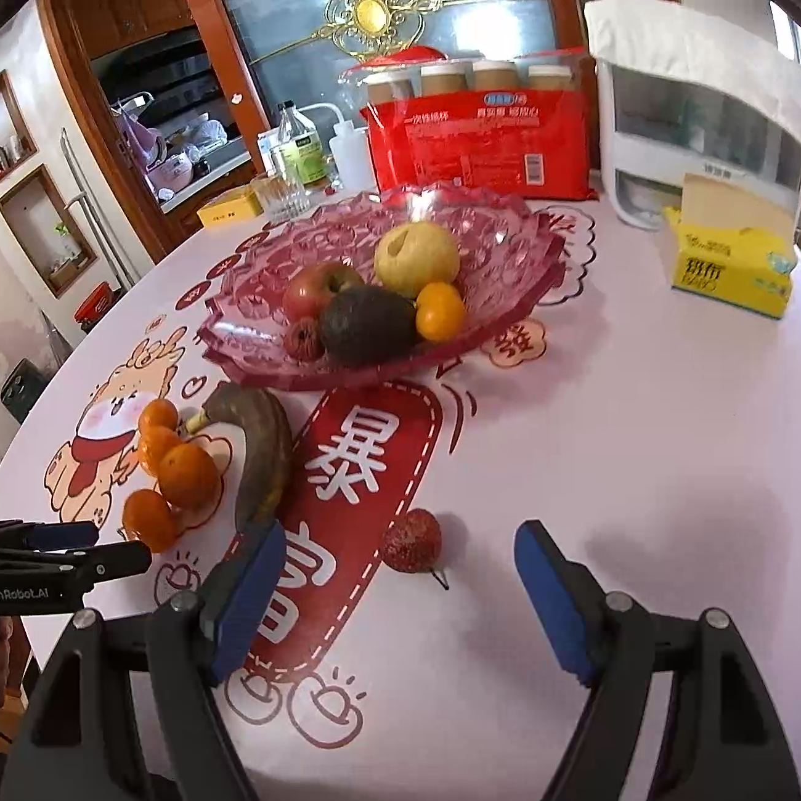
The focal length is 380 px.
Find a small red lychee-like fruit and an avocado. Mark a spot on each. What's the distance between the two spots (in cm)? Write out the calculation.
Small red lychee-like fruit: at (411, 541), depth ≈ 16.6 cm
Avocado: at (368, 333), depth ≈ 22.2 cm
Difference across the image ≈ 11.1 cm
Depth difference = 22.2 − 16.6 = 5.6 cm
Straight-line distance = √(difference across the image² + depth difference²) = √(11.1² + 5.6²) = 12.4 cm
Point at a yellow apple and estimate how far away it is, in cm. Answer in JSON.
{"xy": [416, 256], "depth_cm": 26.2}
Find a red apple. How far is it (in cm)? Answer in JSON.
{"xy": [317, 286], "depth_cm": 25.9}
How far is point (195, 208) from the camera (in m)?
1.23
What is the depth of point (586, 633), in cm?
6.5
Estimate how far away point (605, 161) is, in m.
0.31
